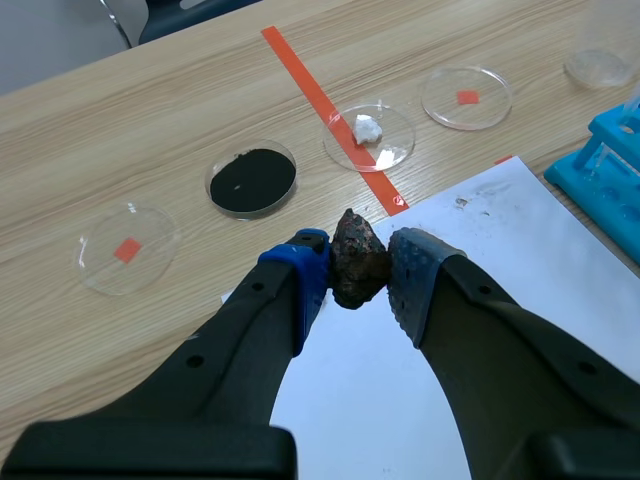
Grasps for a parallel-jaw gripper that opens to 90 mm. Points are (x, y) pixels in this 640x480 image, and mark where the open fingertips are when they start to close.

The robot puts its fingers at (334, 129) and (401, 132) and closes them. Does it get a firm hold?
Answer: Yes

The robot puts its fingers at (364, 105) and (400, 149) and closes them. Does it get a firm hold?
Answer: No

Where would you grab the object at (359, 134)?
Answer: [[343, 132], [391, 132]]

